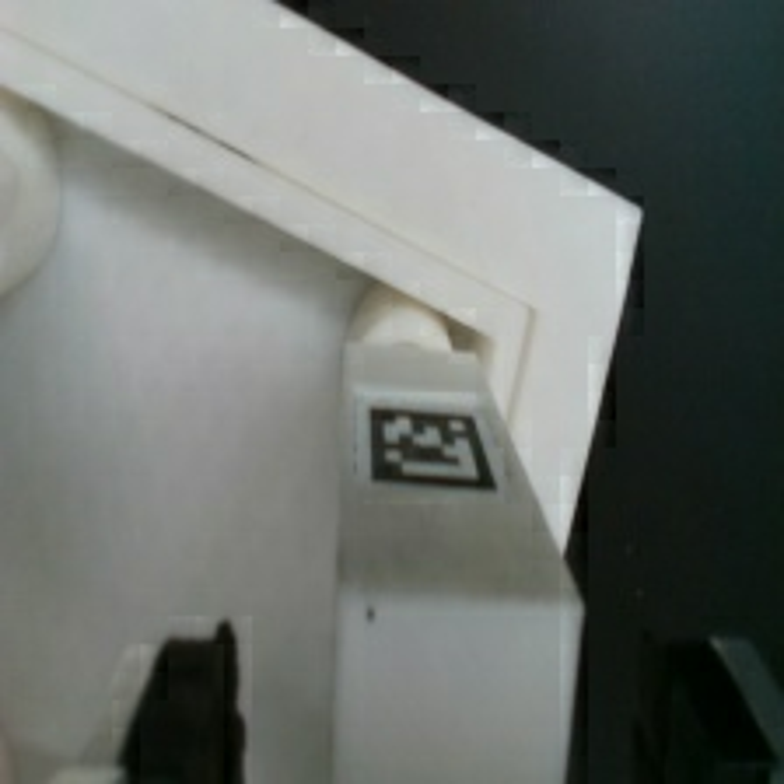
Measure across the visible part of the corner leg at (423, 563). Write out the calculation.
True size ≈ 2.9 cm
Edges: (341, 563), (561, 563)
Size in the image = 561 - 341 = 220 px
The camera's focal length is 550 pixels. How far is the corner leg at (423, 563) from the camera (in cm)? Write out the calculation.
Depth = focal length × true size / size in the image = 550 × 2.9 / 220 = 7.2 cm
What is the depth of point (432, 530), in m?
0.076
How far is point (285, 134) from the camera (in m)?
0.128
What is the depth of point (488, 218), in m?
0.133
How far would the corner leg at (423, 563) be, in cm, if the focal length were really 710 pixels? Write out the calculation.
Depth = focal length × true size / size in the image = 710 × 2.9 / 220 = 9.4 cm
